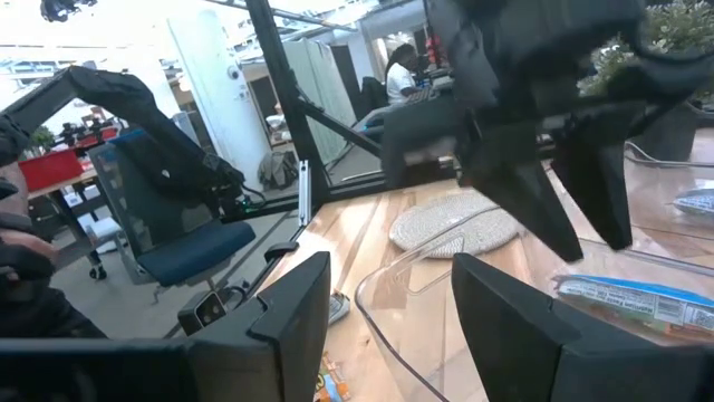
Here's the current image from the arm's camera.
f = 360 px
- Seen from my wrist camera, is the tray at (384, 324) above or below my line, and how far in centimeters?
- 20.0 centimetres down.
- Seen from my wrist camera, is the blue-and-white bar at (645, 296) above or below my line, and how far in centimeters?
- 11.1 centimetres down.
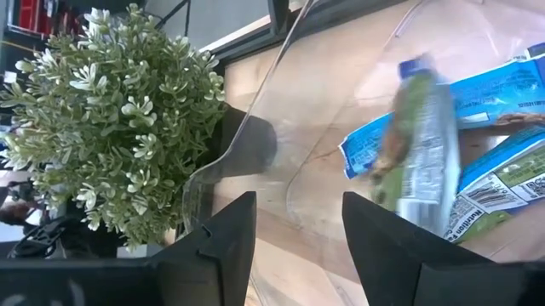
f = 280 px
- Seen from my wrist camera, is the plant at (128, 110) above or below my line, and how far in centimeters?
- 2.1 centimetres up.
